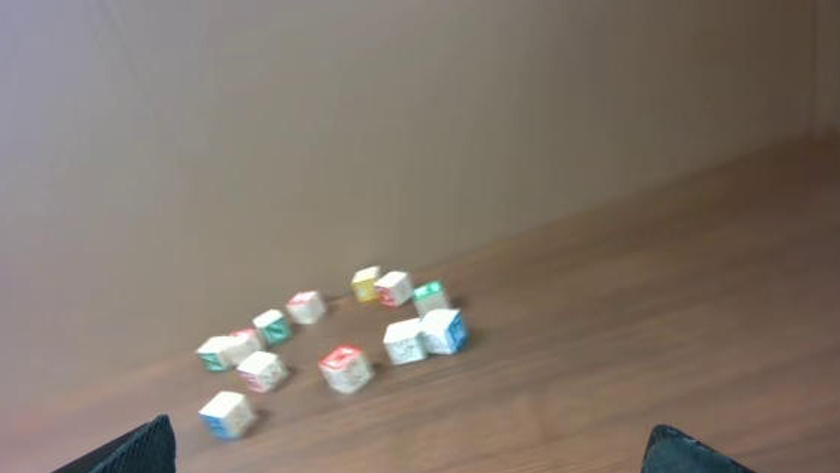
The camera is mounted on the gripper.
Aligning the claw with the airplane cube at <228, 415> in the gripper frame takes 0.167 m to the left and 0.234 m down.
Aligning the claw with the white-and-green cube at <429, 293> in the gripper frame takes 0.018 m to the right and 0.160 m down.
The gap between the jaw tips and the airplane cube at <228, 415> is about 0.397 m.
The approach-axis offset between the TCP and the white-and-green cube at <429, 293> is 0.375 m.
